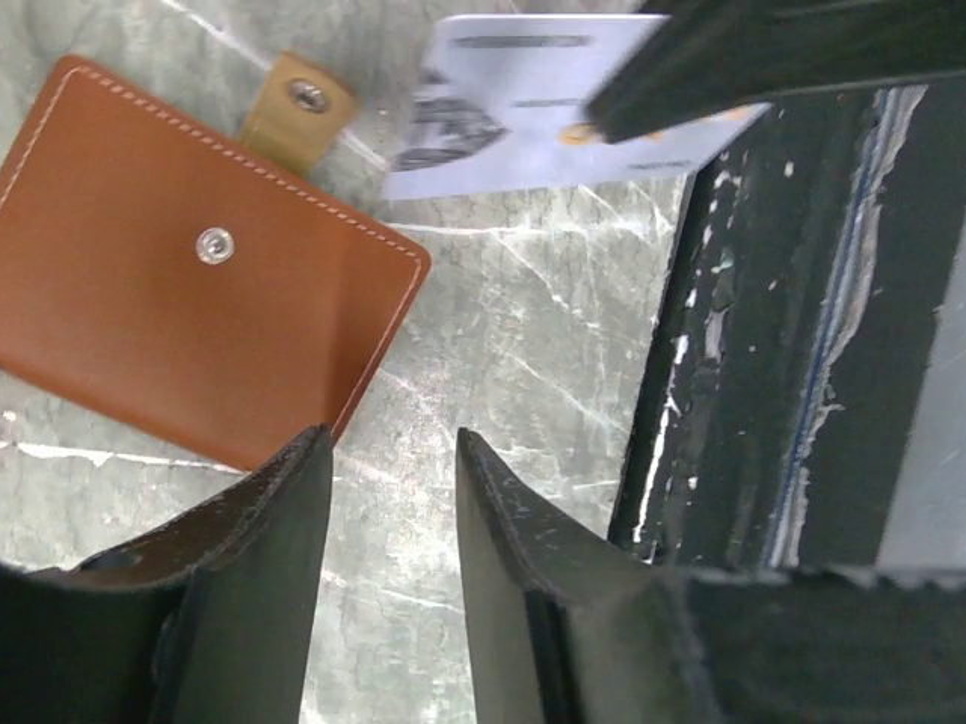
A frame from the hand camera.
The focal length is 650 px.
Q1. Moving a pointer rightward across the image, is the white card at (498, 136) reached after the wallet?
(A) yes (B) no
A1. A

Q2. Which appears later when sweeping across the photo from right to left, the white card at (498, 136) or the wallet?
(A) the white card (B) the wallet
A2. B

